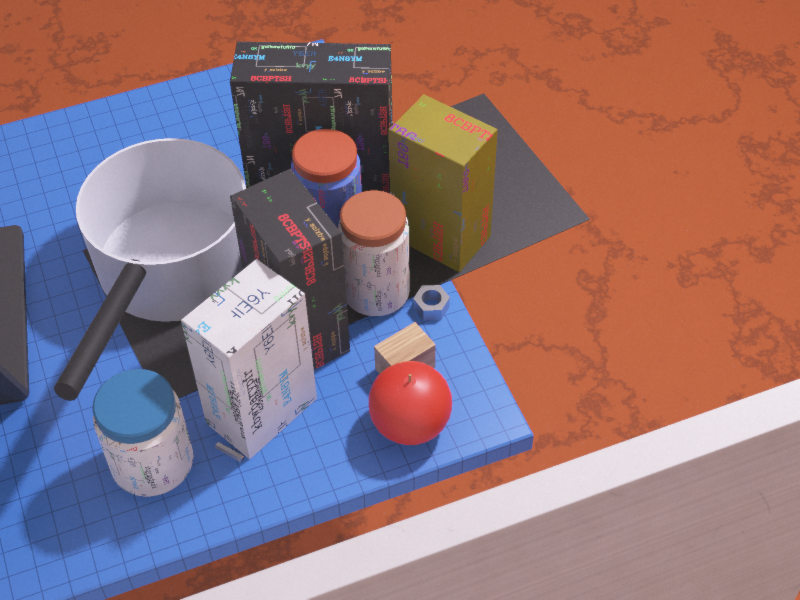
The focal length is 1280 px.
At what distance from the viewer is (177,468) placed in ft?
3.83

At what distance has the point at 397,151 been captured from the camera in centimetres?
126.1

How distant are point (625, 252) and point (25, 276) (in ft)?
4.03

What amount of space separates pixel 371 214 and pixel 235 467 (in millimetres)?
272

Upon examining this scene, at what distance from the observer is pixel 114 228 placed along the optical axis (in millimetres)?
1377

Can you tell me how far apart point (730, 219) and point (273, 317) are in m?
1.43

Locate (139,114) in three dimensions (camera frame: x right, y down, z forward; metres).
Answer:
(-0.304, -0.216, 1.494)

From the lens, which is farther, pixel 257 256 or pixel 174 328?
pixel 174 328

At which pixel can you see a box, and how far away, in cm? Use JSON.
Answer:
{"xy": [252, 357], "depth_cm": 110.6}

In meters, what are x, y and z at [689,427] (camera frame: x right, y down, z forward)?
(0.136, 0.060, 0.601)

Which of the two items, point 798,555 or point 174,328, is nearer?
point 798,555

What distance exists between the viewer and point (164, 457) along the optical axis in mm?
1139

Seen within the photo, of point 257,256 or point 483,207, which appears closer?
point 257,256

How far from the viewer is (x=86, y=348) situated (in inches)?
45.03

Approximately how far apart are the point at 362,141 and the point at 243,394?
1.007ft

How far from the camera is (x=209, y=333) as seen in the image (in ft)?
3.58

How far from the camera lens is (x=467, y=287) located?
2.24 metres

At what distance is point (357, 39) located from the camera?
8.657ft
